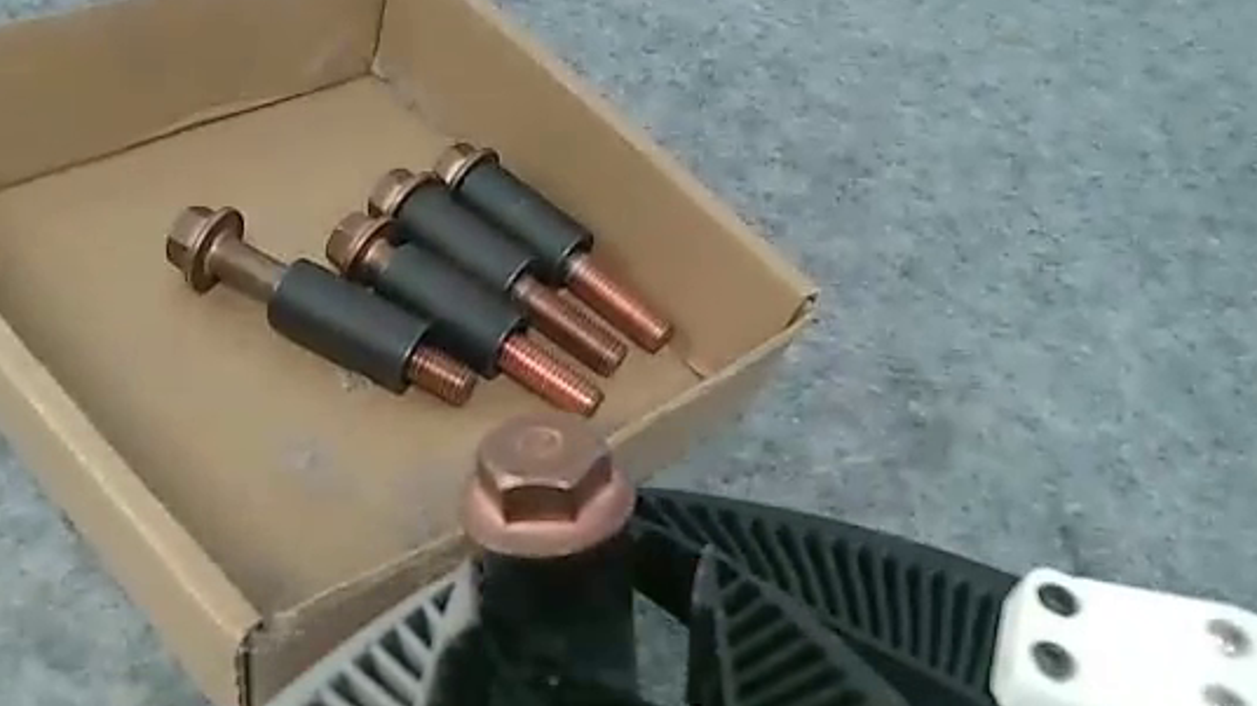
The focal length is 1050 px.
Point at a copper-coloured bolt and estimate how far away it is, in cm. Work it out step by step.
Pixel: (477, 322)
Opposite edges: (336, 226), (596, 407)
Size in pixels = √((596 - 336)² + (407 - 226)²) = 317 px
Actual size ≈ 7.6 cm
Depth = focal length · actual size / size in pixels = 1050 · 7.6 / 317 = 25.2 cm
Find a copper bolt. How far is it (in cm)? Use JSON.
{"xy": [549, 493], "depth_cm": 12.3}
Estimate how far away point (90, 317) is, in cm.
24.4
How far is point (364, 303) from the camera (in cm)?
24.4
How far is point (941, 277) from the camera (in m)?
0.352
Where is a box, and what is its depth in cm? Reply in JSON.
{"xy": [268, 498], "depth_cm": 22.8}
